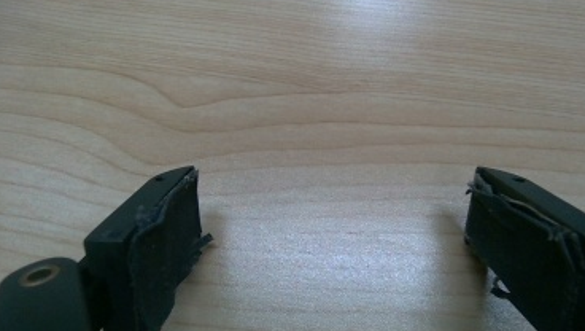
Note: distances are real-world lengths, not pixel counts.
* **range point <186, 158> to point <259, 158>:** 2.5 cm.
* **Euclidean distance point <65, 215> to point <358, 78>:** 11.3 cm.
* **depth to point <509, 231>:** 7.3 cm.
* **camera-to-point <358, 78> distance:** 13.5 cm.
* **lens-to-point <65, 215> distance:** 11.2 cm.
